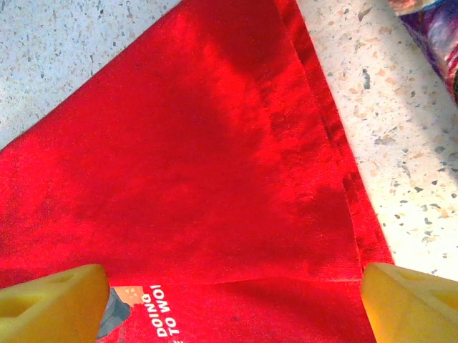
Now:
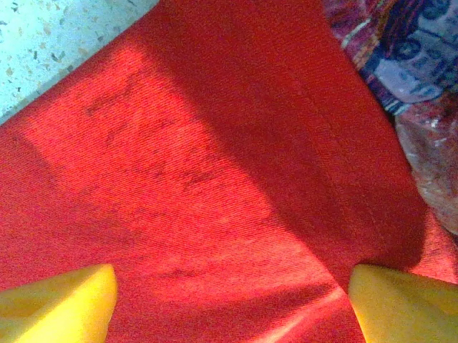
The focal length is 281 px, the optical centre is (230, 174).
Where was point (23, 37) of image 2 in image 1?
out of view
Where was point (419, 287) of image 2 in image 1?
on the gripper
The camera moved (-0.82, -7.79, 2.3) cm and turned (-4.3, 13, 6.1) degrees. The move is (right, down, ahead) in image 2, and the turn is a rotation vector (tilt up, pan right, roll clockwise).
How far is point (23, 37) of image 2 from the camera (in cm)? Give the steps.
Same point in image 1: out of view, so can't triangulate
Depth ≈ 9.2 cm
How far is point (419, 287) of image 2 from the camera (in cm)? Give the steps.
Same point in image 1: it moves with the camera, so can't triangulate
Depth ≈ 7.2 cm
